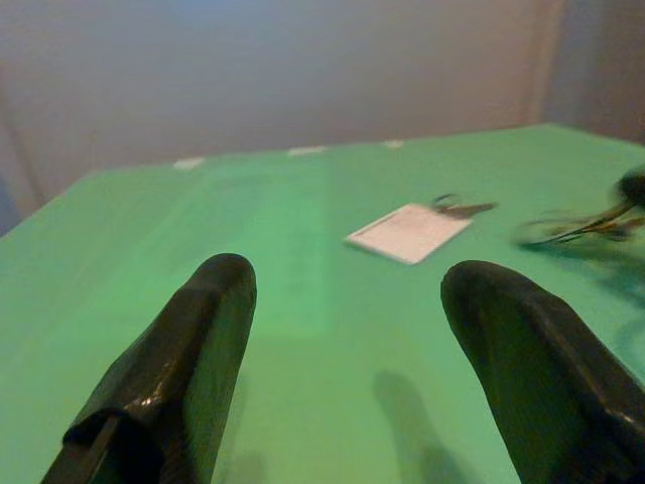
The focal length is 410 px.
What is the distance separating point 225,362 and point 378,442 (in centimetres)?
7.9

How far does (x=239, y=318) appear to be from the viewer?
0.088 meters

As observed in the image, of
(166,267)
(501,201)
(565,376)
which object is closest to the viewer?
(565,376)

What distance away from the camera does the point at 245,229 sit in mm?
295

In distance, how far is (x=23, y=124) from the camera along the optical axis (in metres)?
0.562

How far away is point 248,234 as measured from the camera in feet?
0.941

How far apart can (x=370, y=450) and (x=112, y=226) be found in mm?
277

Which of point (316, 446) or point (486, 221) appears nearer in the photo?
point (316, 446)

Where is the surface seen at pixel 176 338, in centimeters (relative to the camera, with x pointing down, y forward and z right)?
(1.5, 6.4, -2.3)

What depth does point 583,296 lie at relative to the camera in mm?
196

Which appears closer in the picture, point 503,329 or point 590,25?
point 503,329

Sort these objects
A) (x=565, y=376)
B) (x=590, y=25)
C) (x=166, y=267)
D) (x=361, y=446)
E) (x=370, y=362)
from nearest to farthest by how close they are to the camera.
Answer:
(x=565, y=376)
(x=361, y=446)
(x=370, y=362)
(x=166, y=267)
(x=590, y=25)

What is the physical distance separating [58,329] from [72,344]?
0.059ft

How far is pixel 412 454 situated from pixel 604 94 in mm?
951

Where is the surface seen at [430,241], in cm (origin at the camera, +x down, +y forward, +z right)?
(-0.2, 25.7, 6.5)

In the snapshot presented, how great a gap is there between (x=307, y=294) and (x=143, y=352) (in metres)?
0.152

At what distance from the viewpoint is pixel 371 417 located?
0.465 ft

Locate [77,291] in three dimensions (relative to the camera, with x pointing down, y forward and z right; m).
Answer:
(0.027, 0.232, -0.142)

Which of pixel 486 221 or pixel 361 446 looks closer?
pixel 361 446

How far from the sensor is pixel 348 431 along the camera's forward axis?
137 mm

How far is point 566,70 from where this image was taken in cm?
78.7

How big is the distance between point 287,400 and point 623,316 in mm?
152

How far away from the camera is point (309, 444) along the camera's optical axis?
0.435ft
